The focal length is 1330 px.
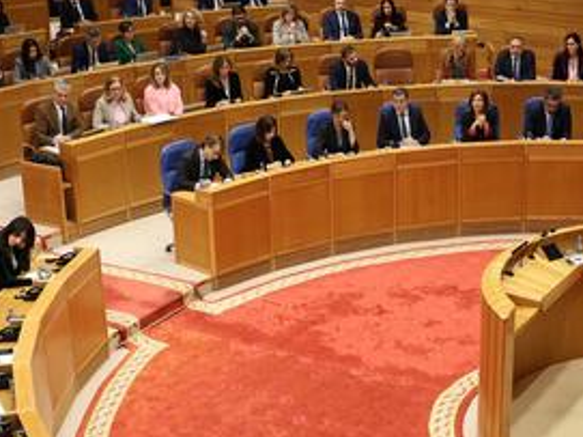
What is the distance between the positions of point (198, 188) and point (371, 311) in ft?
5.61

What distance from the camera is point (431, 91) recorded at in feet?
44.0

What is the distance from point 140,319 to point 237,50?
17.8 ft

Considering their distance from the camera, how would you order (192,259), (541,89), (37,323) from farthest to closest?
(541,89) → (192,259) → (37,323)

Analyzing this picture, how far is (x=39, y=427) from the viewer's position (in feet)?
23.3

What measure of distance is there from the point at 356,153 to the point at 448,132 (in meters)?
2.15

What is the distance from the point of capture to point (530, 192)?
11.9m

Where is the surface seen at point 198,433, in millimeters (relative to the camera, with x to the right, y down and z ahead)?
(-589, 1385, 8611)

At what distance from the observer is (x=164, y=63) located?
13.7 metres

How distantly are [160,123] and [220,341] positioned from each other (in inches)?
122

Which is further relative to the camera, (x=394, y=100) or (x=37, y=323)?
(x=394, y=100)

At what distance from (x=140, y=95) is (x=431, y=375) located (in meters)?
5.37

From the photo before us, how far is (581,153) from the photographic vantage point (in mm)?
11790

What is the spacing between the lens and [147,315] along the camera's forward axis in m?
10.3

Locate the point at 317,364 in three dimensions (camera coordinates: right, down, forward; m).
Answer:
(0.19, 1.05, 9.50)

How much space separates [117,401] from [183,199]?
227 centimetres

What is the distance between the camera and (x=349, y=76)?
544 inches

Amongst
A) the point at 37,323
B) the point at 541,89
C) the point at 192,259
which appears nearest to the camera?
the point at 37,323

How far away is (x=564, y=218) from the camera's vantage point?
39.3 ft

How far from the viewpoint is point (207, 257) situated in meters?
10.8

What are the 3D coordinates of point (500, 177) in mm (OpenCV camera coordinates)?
(1882, -369, 11857)
